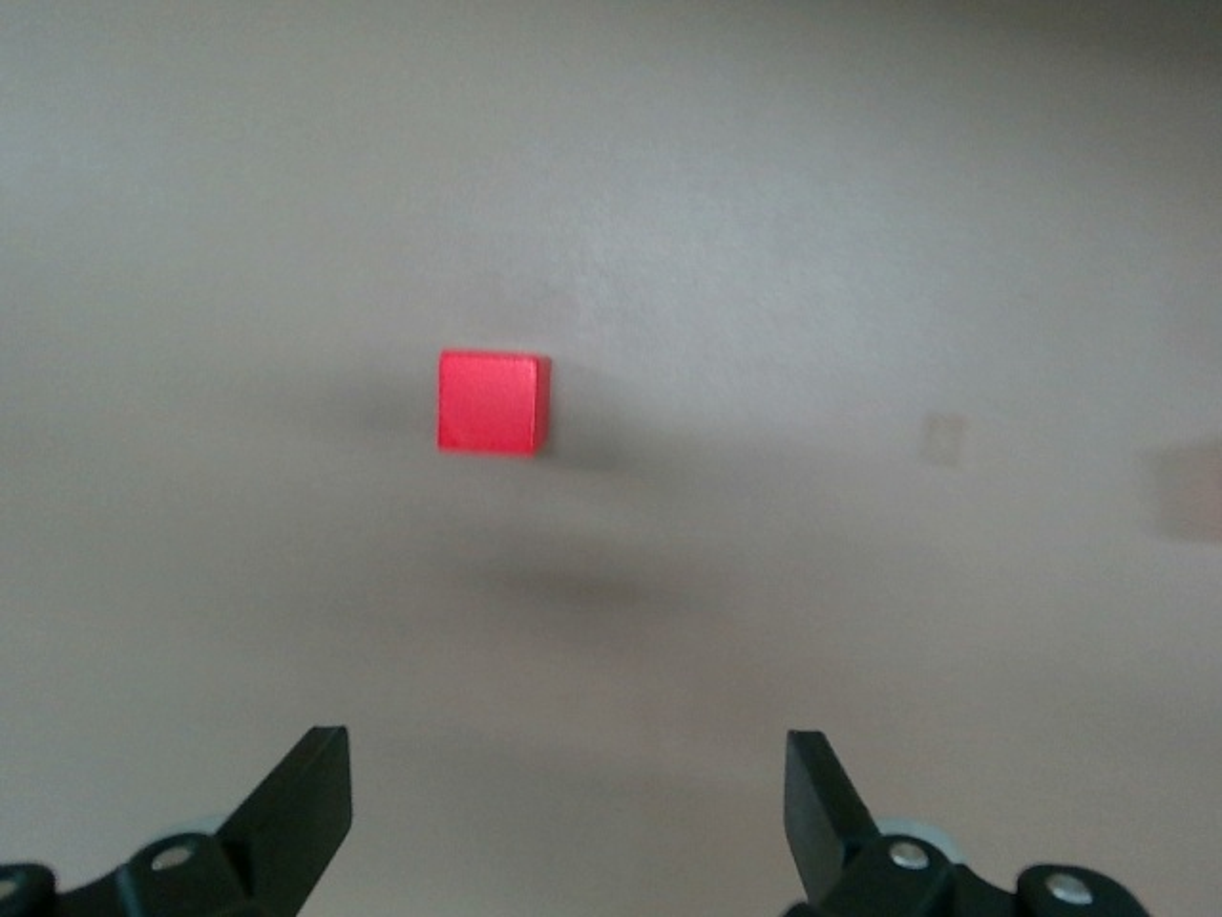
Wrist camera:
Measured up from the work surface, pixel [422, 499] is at 0 millimeters.
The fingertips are 258 millimeters off the work surface.
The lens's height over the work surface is 409 millimeters.
